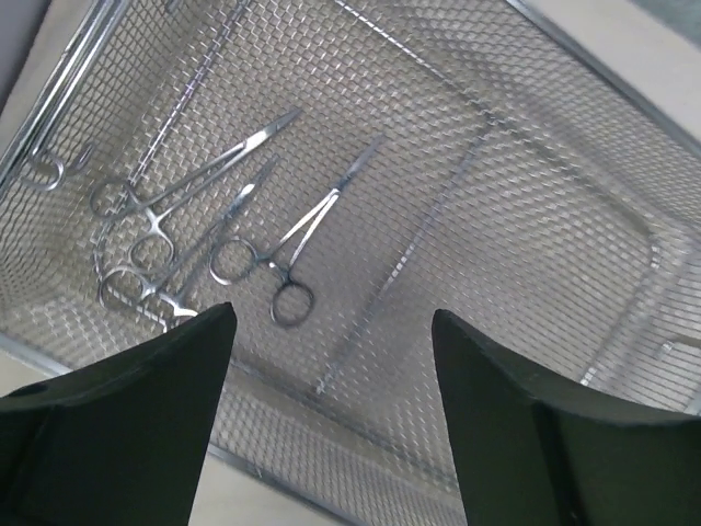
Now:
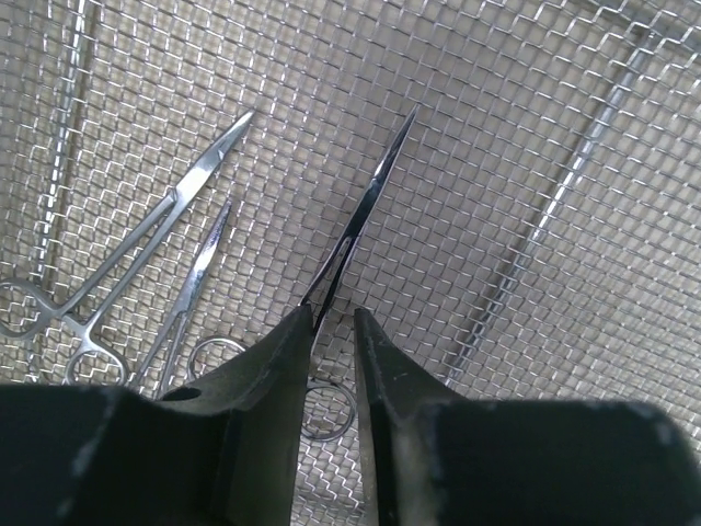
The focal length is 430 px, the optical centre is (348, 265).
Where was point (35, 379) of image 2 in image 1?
[100, 255]
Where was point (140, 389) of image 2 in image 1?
[177, 272]
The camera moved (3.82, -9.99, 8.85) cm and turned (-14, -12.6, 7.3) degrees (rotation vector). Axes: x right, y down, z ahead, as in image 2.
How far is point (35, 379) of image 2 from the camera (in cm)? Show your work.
Same point in image 1: (100, 255)
Lens distortion: small
With the camera's turn undone = (100, 255) rotated by (14, 12.6, -7.3) degrees = (203, 177)
Disparity in y = 177 − 379 = -202 px
Pixels from centre = 177 − 265 = -88 px
Depth = (focal length × move down − pixels from centre × move ahead) ÷ disparity = (430 × (-9.99) − (-88) × 8.85) ÷ (-202) = (-4295.7 − (-778.8)) ÷ (-202) = -3516.9 ÷ (-202) = 17.4 cm
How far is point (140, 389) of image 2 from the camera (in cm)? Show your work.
Same point in image 1: (177, 272)
Lens distortion: small
With the camera's turn undone = (177, 272) rotated by (14, 12.6, -7.3) degrees = (273, 183)
Disparity in y = 183 − 389 = -206 px
Pixels from centre = 183 − 265 = -82 px
Depth = (focal length × move down − pixels from centre × move ahead) ÷ disparity = (430 × (-9.99) − (-82) × 8.85) ÷ (-206) = (-4295.7 − (-725.7)) ÷ (-206) = -3570 ÷ (-206) = 17.3 cm
